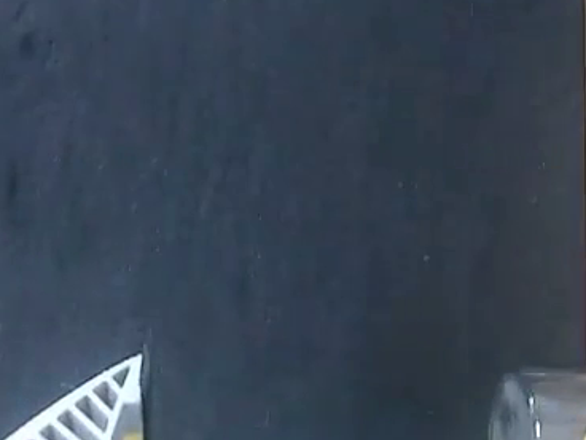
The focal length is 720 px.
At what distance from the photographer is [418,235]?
0.751ft

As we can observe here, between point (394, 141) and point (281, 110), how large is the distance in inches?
1.51

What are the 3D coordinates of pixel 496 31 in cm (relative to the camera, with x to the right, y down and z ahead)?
(6.6, -6.2, 25.3)

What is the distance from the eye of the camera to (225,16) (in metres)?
0.260

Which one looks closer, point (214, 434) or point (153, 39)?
point (214, 434)

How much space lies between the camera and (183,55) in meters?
0.255

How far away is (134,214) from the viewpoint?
234 mm

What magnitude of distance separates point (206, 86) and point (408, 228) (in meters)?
0.084

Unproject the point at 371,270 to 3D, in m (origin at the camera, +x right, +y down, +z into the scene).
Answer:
(0.024, 0.016, 0.226)

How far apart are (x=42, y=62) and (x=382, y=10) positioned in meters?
0.121

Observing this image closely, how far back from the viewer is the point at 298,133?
0.242m

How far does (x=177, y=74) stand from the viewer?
252 millimetres

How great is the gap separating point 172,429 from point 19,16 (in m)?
0.161

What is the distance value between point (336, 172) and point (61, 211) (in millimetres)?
92

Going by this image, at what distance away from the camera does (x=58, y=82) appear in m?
0.253

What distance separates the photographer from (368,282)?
22.4 centimetres

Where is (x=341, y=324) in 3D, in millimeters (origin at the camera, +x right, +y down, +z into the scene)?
(15, 32, 220)

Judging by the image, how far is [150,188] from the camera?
237 mm

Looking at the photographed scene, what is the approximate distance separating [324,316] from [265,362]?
0.023 meters
